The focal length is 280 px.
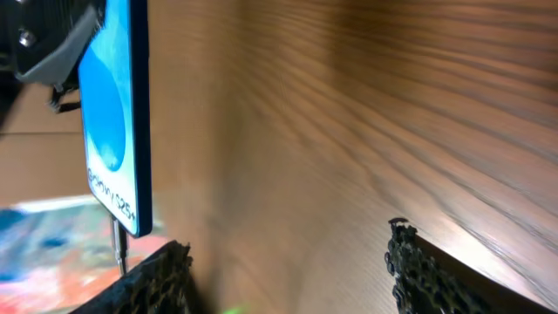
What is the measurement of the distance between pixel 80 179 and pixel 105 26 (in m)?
0.85

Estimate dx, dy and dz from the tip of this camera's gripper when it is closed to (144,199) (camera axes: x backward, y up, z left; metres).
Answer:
(-0.035, 0.015, 0.061)

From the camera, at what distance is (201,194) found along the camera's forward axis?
18.71 inches

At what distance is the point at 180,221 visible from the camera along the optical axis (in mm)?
604

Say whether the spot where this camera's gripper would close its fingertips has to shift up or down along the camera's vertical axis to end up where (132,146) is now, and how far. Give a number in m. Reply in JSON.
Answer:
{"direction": "up", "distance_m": 0.039}

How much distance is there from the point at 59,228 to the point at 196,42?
0.76 m

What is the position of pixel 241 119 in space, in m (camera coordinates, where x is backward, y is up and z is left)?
(-0.340, 0.043, 0.042)

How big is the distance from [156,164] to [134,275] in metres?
0.76

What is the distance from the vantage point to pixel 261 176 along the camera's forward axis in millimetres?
309

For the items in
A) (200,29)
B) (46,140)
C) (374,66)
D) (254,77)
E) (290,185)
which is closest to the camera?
(374,66)

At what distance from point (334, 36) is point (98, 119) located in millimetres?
164

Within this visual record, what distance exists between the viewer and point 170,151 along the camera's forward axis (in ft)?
2.09

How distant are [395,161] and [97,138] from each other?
170 mm

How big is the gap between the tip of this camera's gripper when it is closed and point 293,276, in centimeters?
19.2

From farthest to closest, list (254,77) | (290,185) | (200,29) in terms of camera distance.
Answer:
(200,29) > (254,77) > (290,185)

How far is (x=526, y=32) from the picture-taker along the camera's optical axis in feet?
0.39

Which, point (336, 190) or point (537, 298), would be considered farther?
point (336, 190)

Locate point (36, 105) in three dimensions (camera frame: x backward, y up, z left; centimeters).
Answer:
(-68.3, 12.1, 58.6)

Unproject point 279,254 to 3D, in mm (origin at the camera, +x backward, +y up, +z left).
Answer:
(-286, -100, -3)

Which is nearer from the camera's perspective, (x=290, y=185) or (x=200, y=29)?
(x=290, y=185)

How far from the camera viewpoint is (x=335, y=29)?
0.678ft

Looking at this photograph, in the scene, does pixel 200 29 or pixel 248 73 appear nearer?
pixel 248 73

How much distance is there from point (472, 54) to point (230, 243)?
1.127 ft

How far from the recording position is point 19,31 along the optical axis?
144 mm

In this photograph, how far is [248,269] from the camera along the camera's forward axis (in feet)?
1.14

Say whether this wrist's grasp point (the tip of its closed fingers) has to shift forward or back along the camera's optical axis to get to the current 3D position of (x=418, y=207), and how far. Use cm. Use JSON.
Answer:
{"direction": "forward", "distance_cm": 6.7}

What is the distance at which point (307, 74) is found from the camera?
0.24m
